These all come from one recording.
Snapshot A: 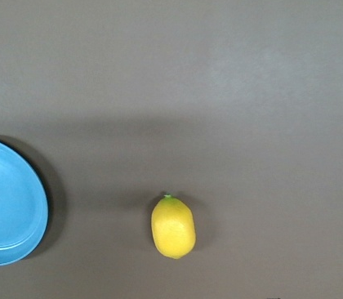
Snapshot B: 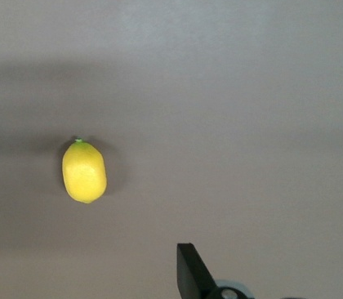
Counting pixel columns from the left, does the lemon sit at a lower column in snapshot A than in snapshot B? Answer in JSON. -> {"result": "no"}
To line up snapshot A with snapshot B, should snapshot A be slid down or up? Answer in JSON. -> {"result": "up"}
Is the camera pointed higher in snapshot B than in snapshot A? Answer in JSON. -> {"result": "no"}
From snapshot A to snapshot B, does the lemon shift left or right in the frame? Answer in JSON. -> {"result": "left"}
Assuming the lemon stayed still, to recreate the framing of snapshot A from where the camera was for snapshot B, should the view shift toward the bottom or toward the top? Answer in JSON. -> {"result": "toward the top"}
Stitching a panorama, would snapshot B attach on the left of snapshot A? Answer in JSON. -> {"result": "no"}
